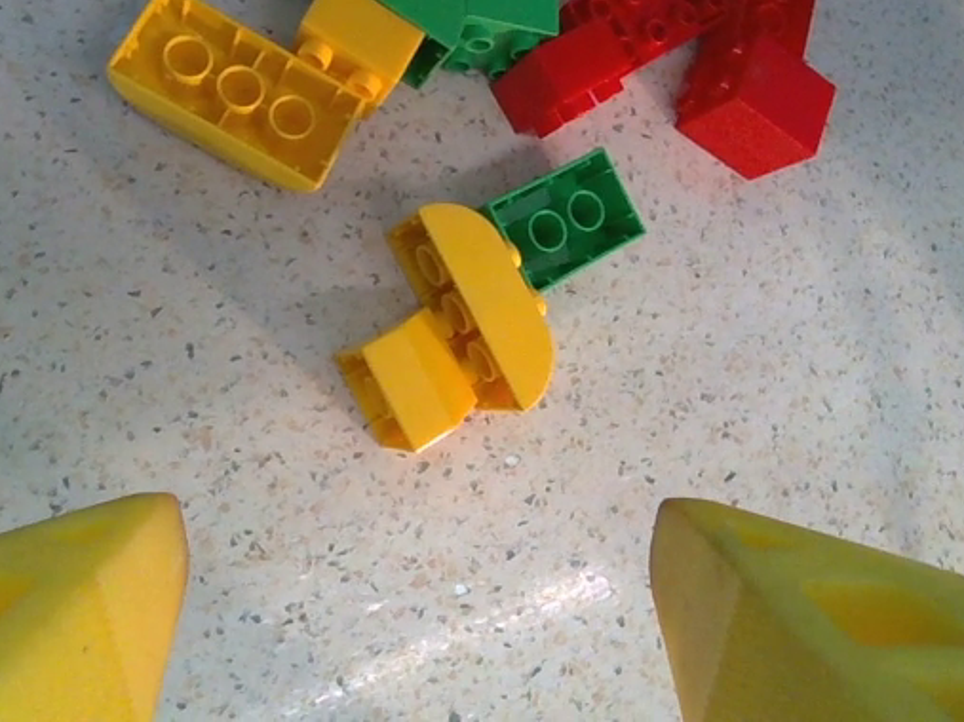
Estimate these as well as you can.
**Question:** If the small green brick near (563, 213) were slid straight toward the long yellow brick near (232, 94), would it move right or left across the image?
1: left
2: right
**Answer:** 1

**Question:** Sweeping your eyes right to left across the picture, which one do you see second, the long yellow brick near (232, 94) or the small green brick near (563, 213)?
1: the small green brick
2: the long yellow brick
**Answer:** 2

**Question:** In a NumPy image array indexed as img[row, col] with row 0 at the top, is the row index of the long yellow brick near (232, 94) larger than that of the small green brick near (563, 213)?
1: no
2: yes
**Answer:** 1

